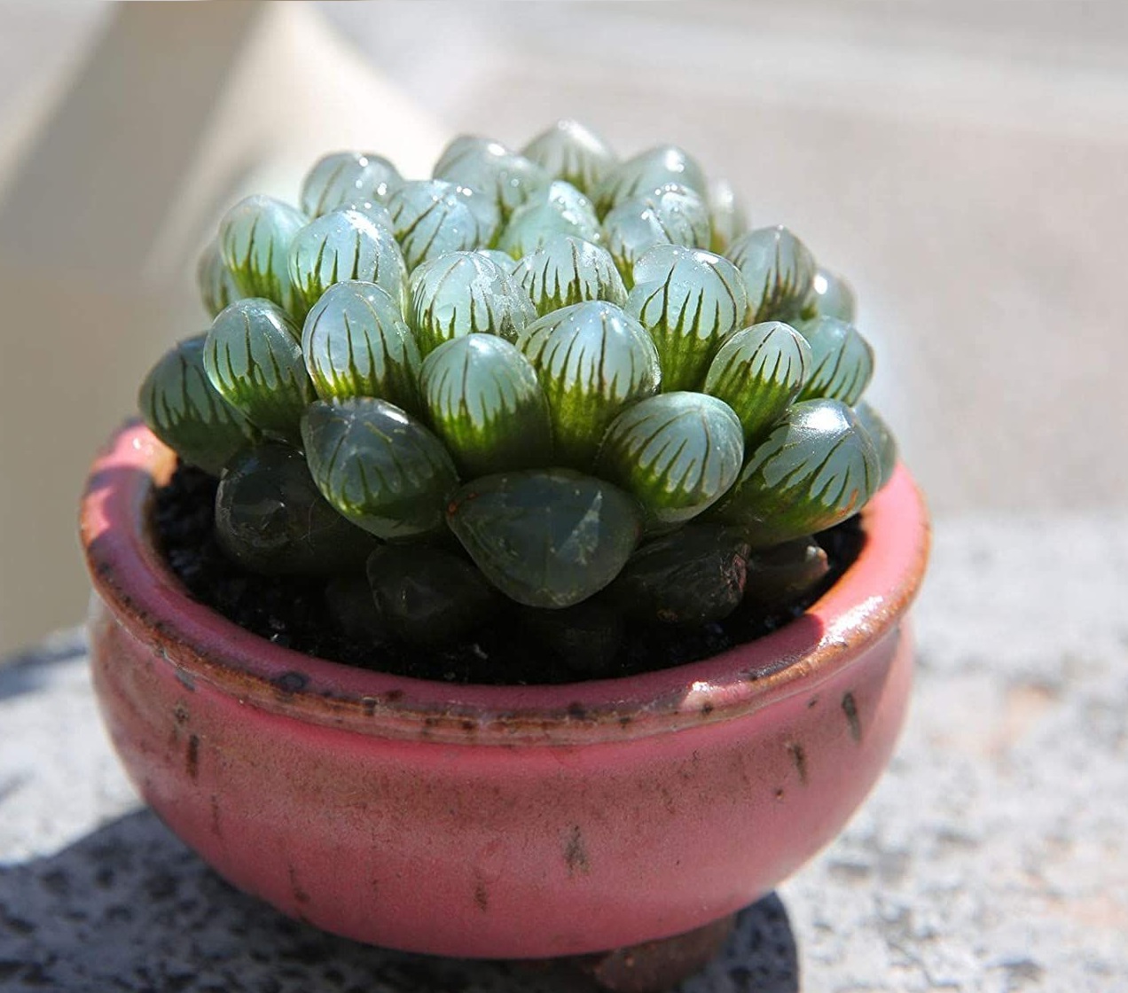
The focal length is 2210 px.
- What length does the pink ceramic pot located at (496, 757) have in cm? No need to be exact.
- 7 centimeters
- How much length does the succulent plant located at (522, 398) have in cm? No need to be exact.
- 7 centimeters
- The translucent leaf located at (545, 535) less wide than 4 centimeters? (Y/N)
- Y
